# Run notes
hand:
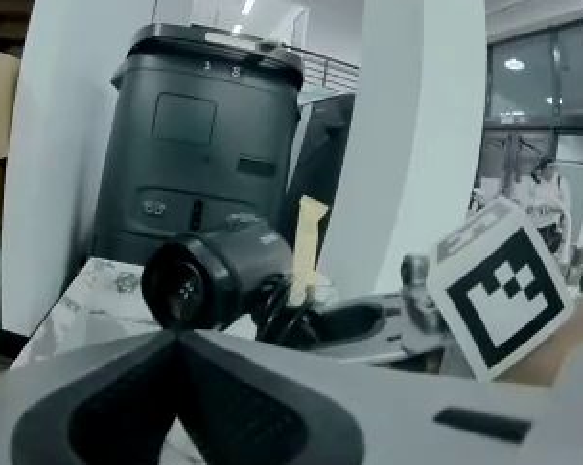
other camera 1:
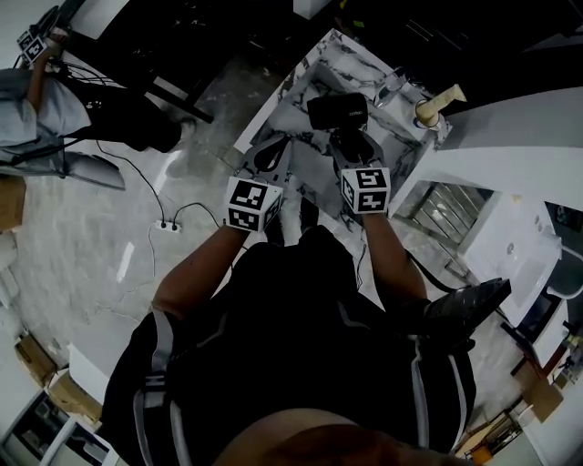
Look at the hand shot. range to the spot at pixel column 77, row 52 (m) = 0.55
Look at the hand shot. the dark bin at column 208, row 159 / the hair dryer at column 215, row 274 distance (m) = 0.62
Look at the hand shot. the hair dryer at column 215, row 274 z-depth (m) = 0.16
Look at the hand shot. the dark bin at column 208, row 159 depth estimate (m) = 0.72
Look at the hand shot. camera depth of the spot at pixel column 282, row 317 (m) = 0.21
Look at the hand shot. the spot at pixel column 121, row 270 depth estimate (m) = 0.40
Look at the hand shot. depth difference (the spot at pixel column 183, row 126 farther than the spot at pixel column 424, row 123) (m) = 0.11
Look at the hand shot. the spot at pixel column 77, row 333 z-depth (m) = 0.28
